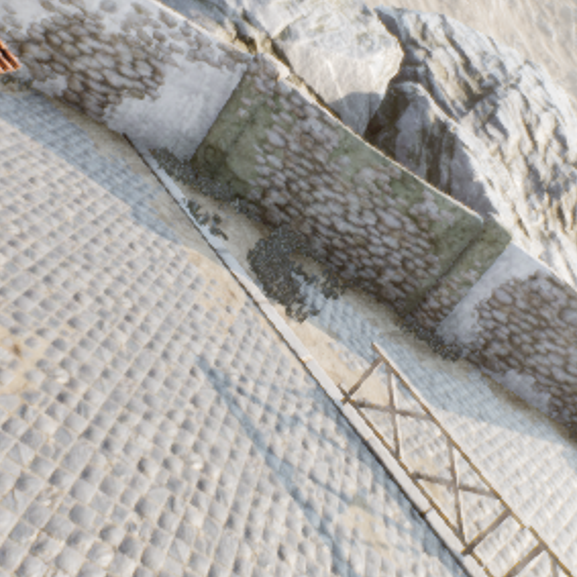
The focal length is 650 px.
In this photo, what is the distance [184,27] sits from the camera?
13338mm

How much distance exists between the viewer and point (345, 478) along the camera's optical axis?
10.2 m

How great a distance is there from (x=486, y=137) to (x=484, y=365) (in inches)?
324

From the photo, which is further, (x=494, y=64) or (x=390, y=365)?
(x=494, y=64)

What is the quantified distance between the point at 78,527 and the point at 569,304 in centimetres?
1177

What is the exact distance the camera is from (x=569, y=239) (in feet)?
69.3

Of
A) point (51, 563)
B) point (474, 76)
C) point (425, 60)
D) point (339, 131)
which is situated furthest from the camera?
point (474, 76)

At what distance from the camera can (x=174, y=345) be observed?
401 inches

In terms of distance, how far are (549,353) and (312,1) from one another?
35.2 ft

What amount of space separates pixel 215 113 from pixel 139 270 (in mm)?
4961

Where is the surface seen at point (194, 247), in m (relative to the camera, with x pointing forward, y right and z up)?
(12.69, -1.76, 0.86)

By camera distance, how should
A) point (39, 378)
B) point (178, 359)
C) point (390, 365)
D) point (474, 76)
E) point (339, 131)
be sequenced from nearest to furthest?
point (39, 378) < point (178, 359) < point (390, 365) < point (339, 131) < point (474, 76)

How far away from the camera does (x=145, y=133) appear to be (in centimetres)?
1463

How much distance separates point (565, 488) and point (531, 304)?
154 inches

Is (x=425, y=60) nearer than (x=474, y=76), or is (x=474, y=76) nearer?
(x=425, y=60)

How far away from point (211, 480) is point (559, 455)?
954 centimetres

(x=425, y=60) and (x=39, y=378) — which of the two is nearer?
(x=39, y=378)

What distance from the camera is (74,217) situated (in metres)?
11.2

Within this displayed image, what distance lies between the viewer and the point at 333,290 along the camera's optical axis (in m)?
14.2

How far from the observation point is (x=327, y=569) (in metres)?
8.65

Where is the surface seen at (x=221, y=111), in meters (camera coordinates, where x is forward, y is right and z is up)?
(14.35, -1.48, 4.04)

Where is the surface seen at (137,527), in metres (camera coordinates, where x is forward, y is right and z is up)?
(7.58, -1.59, -2.50)

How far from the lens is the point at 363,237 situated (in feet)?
49.4
